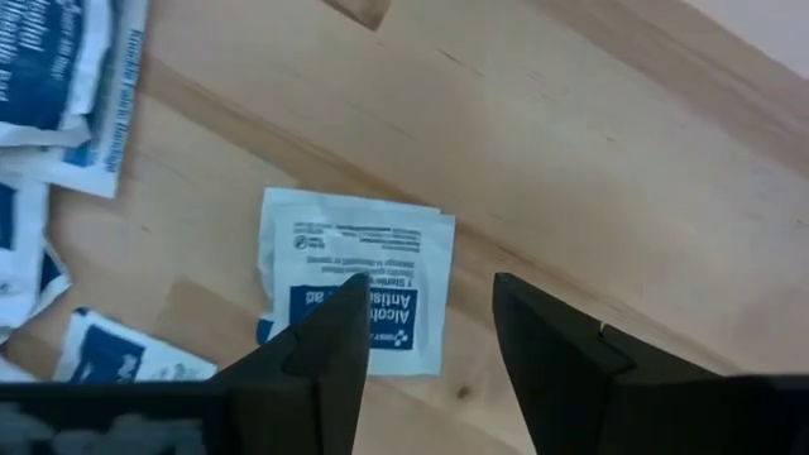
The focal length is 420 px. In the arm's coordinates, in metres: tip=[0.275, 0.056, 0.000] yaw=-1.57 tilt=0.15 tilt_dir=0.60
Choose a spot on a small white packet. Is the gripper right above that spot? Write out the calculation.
Small white packet: pixel (110, 354)
Spot straight below the gripper: (443, 282)
Error right in the image ≈ -0.102 m
Error up in the image ≈ -0.025 m
Image right, in the arm's axes = (cos(yaw), sin(yaw)) = (cos(-1.57), sin(-1.57)) = (0.001, -1.000)
Image up, in the arm's axes = (-sin(yaw), cos(yaw)) = (1.000, 0.001)
Move = error right × image right + error up × image up = -0.102 × (0.001, -1.000) + (-0.025) × (1.000, 0.001) = (-0.025, 0.102) m
Goal = tip + move = (0.275, 0.056) + (-0.025, 0.102) = (0.250, 0.158) m
Distance to move = √((-0.025)² + 0.102²) = 0.105 m
Lined up (within 0.02 m)? 0.105 ≥ 0.02, so no
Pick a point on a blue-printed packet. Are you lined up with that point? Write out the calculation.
Blue-printed packet: pixel (57, 32)
Spot straight below the gripper: (443, 282)
Error right in the image ≈ -0.095 m
Error up in the image ≈ 0.066 m
Image right, in the arm's axes = (cos(yaw), sin(yaw)) = (cos(-1.57), sin(-1.57)) = (0.001, -1.000)
Image up, in the arm's axes = (-sin(yaw), cos(yaw)) = (1.000, 0.001)
Move = error right × image right + error up × image up = -0.095 × (0.001, -1.000) + 0.066 × (1.000, 0.001) = (0.066, 0.095) m
Goal = tip + move = (0.275, 0.056) + (0.066, 0.095) = (0.341, 0.151) m
Distance to move = √(0.066² + 0.095²) = 0.116 m
Lined up (within 0.02 m)? 0.116 ≥ 0.02, so no
